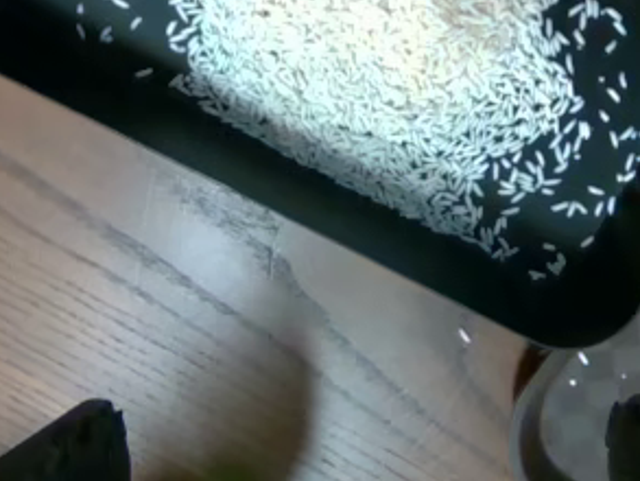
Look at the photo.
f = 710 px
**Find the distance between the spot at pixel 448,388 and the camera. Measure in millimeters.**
Around 297 mm.

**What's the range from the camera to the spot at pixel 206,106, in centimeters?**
Around 26.4 cm.

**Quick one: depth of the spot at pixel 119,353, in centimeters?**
Around 30.6 cm.

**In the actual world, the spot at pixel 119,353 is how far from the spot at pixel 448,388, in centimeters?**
Around 13.8 cm.

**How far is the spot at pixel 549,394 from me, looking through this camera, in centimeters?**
Around 29.0 cm.

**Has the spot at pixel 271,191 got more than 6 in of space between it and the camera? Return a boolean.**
True

